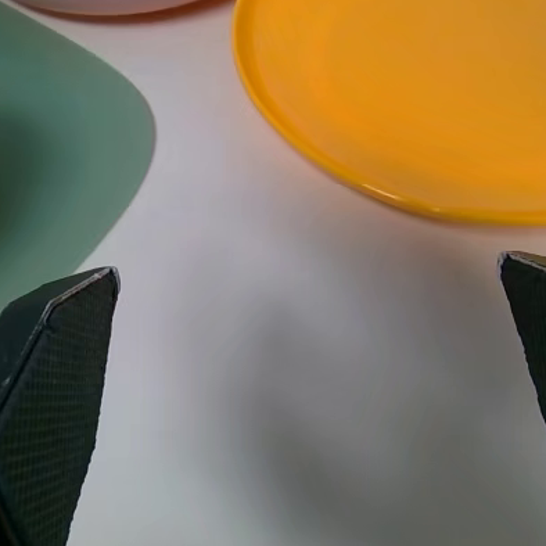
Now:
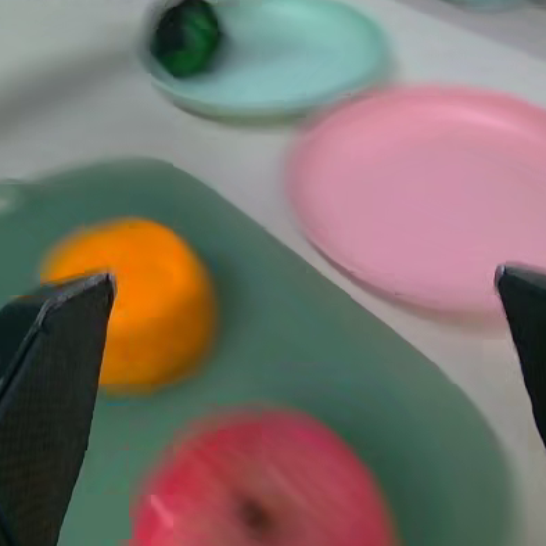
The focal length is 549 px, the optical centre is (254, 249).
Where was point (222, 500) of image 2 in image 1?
out of view
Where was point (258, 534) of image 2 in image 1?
out of view
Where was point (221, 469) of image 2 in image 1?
out of view
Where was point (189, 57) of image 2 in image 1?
out of view
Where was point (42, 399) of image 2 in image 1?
on the gripper
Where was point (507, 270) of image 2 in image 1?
on the gripper
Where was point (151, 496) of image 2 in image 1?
out of view
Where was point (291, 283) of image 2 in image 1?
out of view
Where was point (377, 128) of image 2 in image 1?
out of view
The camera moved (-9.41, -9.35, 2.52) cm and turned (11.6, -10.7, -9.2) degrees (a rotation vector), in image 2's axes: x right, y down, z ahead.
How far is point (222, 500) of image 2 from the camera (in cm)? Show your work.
Same point in image 1: out of view, so can't triangulate
Estimated depth ~ 14.2 cm
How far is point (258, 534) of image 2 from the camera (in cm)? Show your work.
Same point in image 1: out of view, so can't triangulate
Estimated depth ~ 13.7 cm
